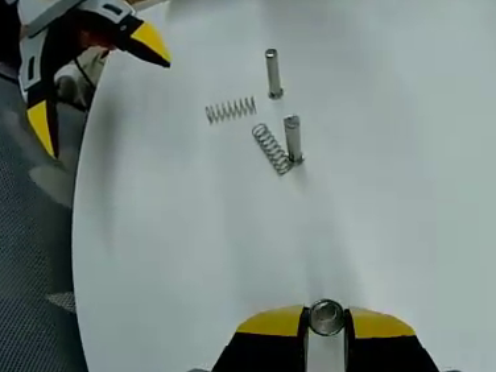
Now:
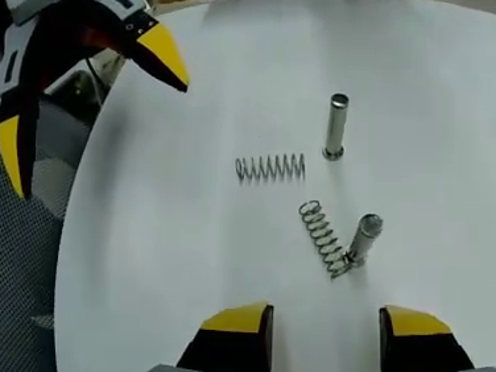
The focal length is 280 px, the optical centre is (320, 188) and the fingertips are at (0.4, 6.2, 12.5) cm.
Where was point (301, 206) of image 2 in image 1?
[253, 129]
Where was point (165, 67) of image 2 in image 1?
[154, 53]
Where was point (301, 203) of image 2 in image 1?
[253, 127]
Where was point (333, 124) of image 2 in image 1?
[270, 71]
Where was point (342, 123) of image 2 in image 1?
[276, 69]
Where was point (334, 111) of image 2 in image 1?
[268, 61]
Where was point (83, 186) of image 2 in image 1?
[88, 158]
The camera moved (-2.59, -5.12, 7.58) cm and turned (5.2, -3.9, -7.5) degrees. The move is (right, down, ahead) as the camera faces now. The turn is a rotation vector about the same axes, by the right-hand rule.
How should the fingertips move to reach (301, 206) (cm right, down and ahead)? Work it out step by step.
Same point in image 1: (253, 129)
Lens distortion: small
With the camera's turn undone = (253, 129) rotated by (-5.2, 3.9, 7.5) degrees = (280, 149)
Disparity in y = 149 - 206 = -57 px
Pixels from centre = 149 - 188 = -39 px
Depth = (focal length * move down - pixels from centre * move ahead) / disparity = (280 * (-5.12) - (-39) * 7.58) / (-57) = (-1433.6 - (-295.62)) / (-57) = -1137.98 / (-57) = 20.0 cm
Right of the camera = (x - centre x) * depth / focal length = (301 - 320) * 20.0 / 280 = -1.4 cm
Down from the camera = (y - centre y) * depth / focal length = (206 - 188) * 20.0 / 280 = 1.3 cm
Offset = (right, down, depth) - fingertips = (-1.4, 1.3, 20.0) - (0.4, 6.2, 12.5) = (-1.8, -4.9, 7.5) cm
Between the fingers? no
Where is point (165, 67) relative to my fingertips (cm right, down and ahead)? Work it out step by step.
Same point in image 1: (154, 53)
Lens distortion: too large to triangulate
Estimated depth: about 13.2 cm
Right of the camera: about -8.9 cm
Down from the camera: about -6.9 cm
Offset = (right, down, depth) - fingertips = (-8.9, -6.9, 13.2) - (0.4, 6.2, 12.5) = (-9.3, -13.1, 0.7) cm
Between the fingers? no
